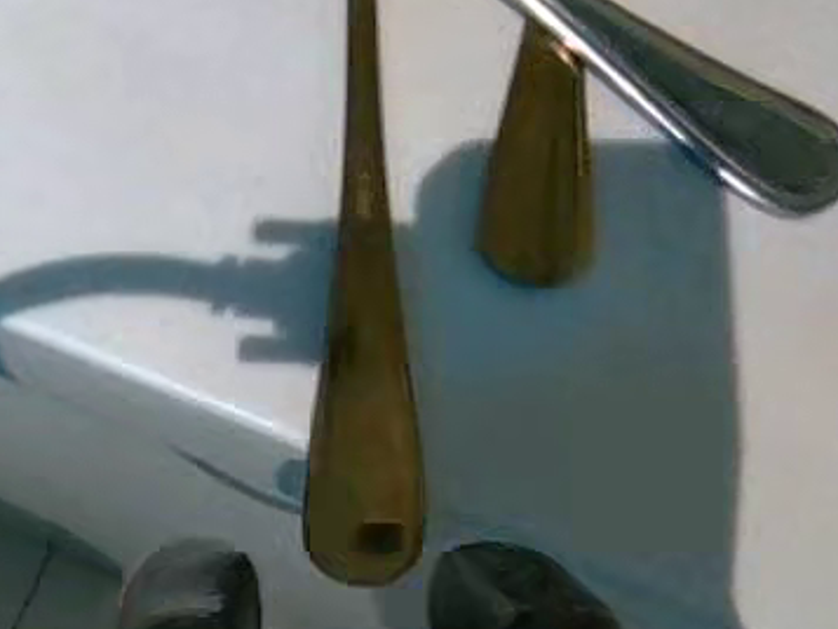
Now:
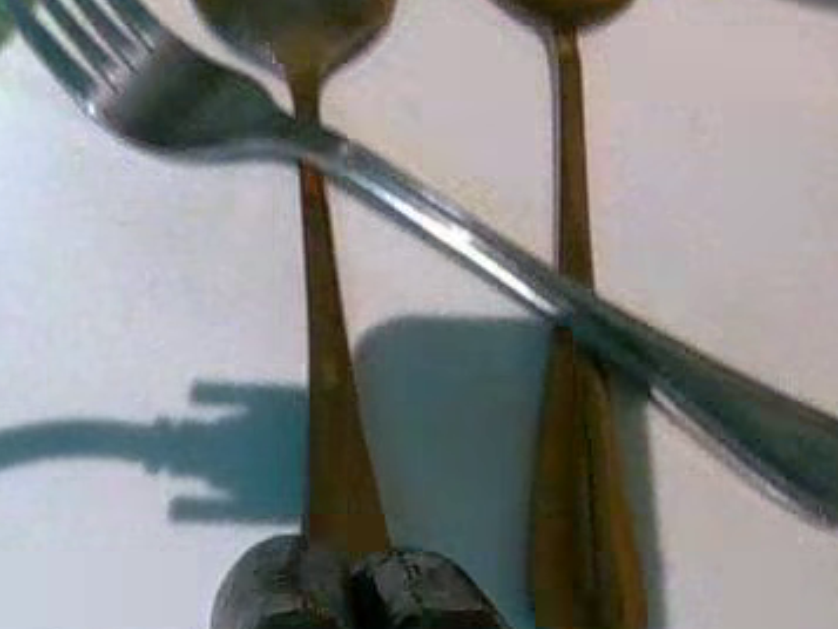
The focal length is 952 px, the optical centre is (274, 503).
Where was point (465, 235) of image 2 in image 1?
out of view
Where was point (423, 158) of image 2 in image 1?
out of view
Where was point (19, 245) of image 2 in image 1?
out of view
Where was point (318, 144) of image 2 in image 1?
out of view
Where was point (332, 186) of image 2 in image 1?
out of view
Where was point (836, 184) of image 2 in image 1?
out of view
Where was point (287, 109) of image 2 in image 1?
out of view
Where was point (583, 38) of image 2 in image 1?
out of view
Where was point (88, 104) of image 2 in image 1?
out of view
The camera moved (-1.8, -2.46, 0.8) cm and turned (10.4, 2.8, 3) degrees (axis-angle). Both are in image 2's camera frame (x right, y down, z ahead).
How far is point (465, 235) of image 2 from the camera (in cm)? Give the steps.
Match in image 1: out of view, so can't triangulate
Depth by eye ≈ 16.4 cm
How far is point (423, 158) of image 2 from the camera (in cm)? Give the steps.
Match in image 1: out of view, so can't triangulate
Depth by eye ≈ 16.9 cm
